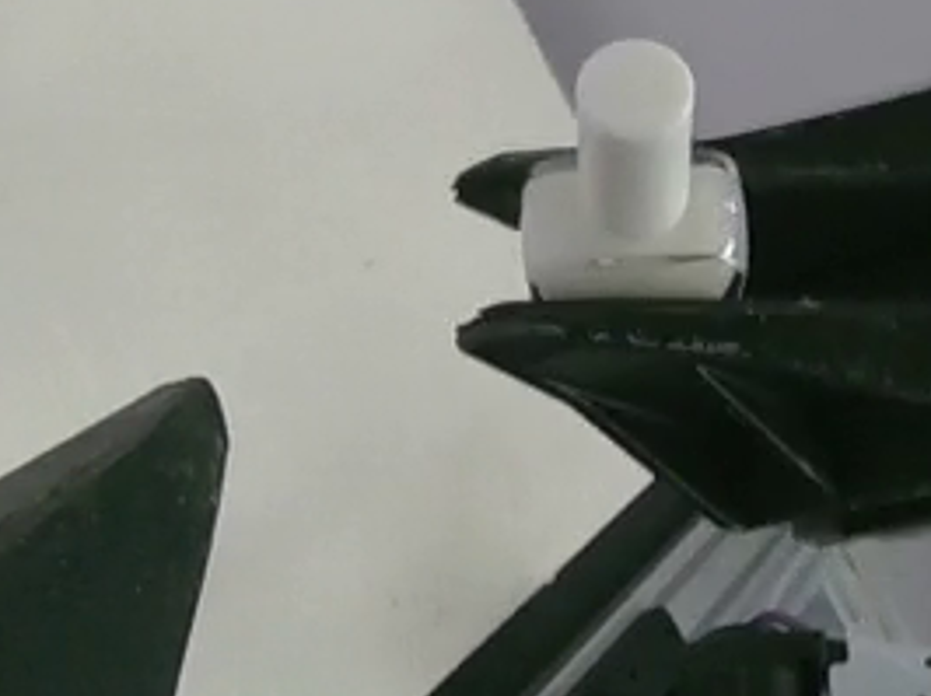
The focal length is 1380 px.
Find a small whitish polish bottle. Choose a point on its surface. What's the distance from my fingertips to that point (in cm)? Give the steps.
Where the fingertips would meet: pixel (588, 411), depth: about 14.9 cm
Small whitish polish bottle: pixel (635, 215), depth: about 20.1 cm
Forward = object depth - fingertip depth = 20.1 - 14.9 = 5.2 cm
Right of the fingertips: about 0.6 cm
Down from the fingertips: about -2.3 cm
Total distance = sqrt(forward^2 + right^2 + down^2) = sqrt(5.2^2 + 0.6^2 + (-2.3)^2) = 5.7 cm
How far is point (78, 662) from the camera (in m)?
0.11
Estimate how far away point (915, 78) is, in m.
0.80
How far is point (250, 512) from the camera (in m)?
0.57
